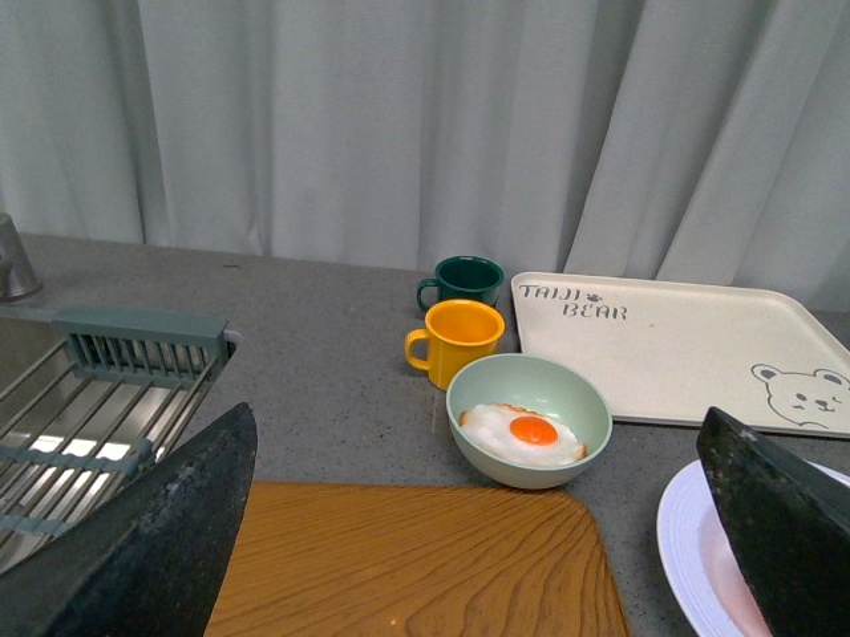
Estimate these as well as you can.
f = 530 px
How far ahead of your fingertips is the yellow mug, counting only the way the gripper faces?
1. 380 millimetres
2. 622 millimetres
1. 380 millimetres
Where's the bowl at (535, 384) relative to the claw, left or right?
1. right
2. left
1. right
Ignoring left-right and up-down, how far ahead of the fingers along the tool axis is the bowl?
1. 310 millimetres
2. 611 millimetres
1. 310 millimetres
